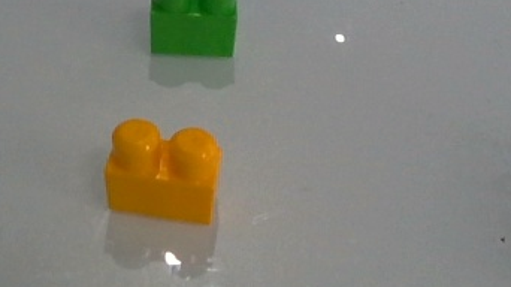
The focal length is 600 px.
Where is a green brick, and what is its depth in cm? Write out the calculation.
Position in the image: (193, 21)
Edge pixels: (151, 12), (236, 15)
Size in pixels = sqrt((236 - 151)^2 + (15 - 12)^2) = 85 px
Real size ≈ 6.1 cm
Depth = focal length * real size / size in pixels = 600 * 6.1 / 85 = 43.1 cm
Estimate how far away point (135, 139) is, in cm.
32.3
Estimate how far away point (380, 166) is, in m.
0.411
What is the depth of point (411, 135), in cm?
43.4
